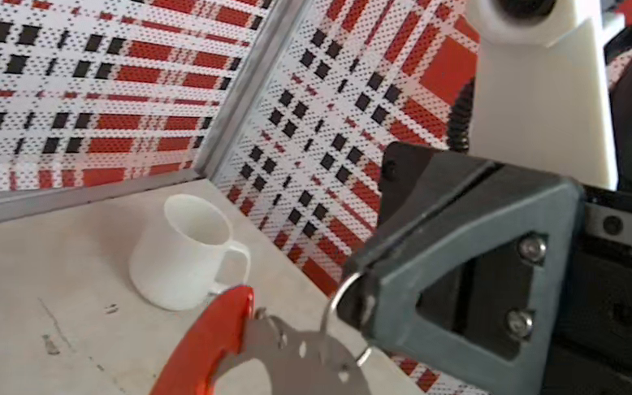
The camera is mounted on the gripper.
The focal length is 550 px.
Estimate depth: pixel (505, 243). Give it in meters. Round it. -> about 0.16 m
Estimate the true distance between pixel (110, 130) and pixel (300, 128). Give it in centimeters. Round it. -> about 28 cm
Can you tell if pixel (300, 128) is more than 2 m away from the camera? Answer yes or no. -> no
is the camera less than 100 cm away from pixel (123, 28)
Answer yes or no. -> yes
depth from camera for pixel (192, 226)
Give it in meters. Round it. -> about 0.62 m
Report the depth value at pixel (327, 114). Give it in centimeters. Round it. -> about 82 cm
